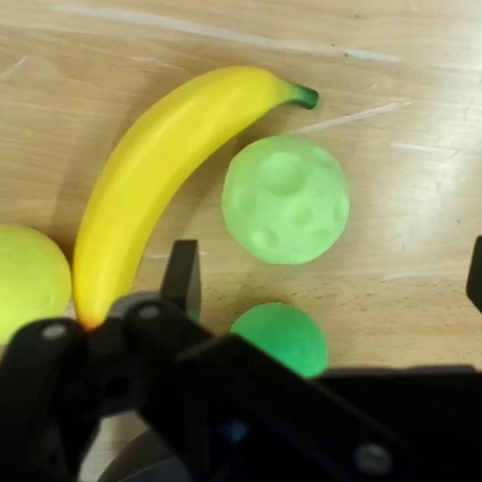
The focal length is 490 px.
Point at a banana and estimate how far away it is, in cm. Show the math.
Location: (209, 109)
Edges: (72, 269), (267, 70)
Span in pixels = sqrt((267 - 72)^2 + (269 - 70)^2) = 279 px
Physical span ≈ 14.4 cm
Depth = focal length * physical span / span in pixels = 490 * 14.4 / 279 = 25.3 cm
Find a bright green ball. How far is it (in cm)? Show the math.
Location: (286, 205)
Edges: (223, 194), (349, 207)
Span in pixels = sqrt((349 - 223)^2 + (207 - 194)^2) = 127 px
Physical span ≈ 6.6 cm
Depth = focal length * physical span / span in pixels = 490 * 6.6 / 127 = 25.5 cm
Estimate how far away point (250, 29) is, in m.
0.25
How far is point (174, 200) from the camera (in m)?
0.28
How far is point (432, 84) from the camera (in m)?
0.27
